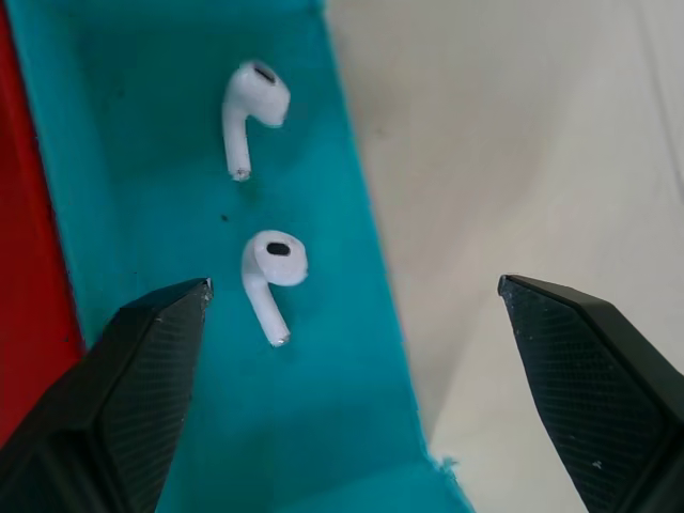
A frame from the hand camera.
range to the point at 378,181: 15cm
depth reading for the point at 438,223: 16cm
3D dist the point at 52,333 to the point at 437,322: 12cm
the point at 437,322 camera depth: 15cm
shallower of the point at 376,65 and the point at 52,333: The point at 52,333
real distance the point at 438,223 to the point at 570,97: 8cm
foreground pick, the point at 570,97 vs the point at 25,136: The point at 25,136
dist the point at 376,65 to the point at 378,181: 4cm
